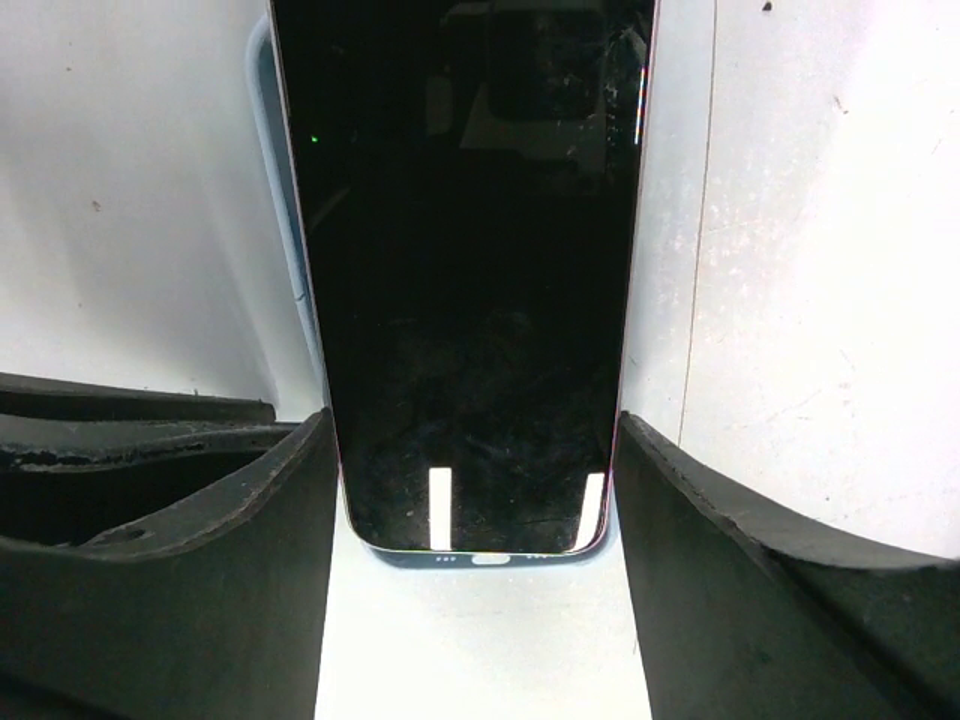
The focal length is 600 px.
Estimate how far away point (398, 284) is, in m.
0.134
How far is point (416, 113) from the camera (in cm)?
11.7
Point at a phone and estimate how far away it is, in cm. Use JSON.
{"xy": [465, 134], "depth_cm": 11.8}
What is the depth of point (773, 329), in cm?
15.4
